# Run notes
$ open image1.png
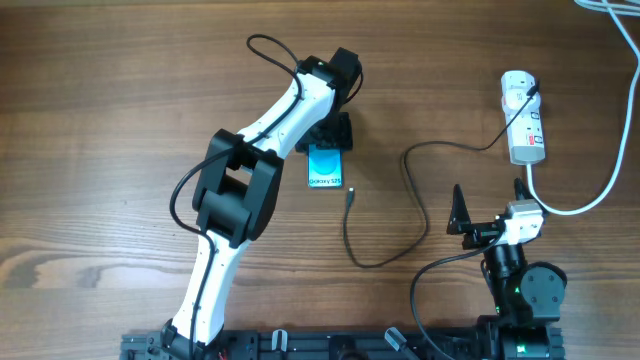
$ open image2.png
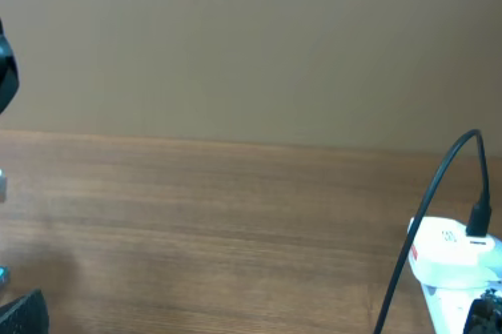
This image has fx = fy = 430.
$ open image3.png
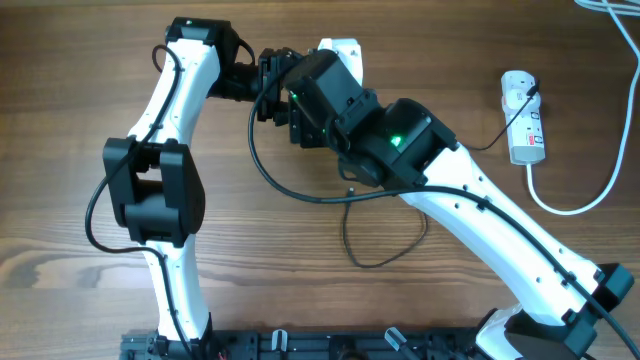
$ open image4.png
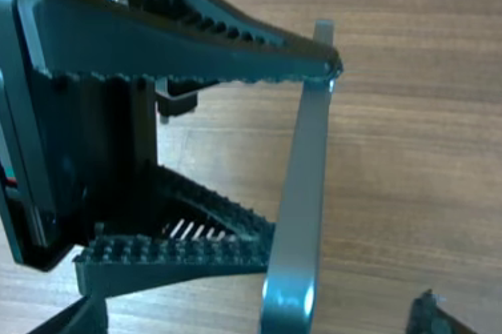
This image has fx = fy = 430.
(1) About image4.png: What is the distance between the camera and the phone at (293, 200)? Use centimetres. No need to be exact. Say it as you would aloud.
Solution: Eight centimetres.
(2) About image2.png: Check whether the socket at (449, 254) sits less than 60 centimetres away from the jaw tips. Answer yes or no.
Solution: Yes.
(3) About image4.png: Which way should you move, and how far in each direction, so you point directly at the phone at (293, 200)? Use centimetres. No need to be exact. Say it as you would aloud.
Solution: Right: one centimetre and up: three centimetres.
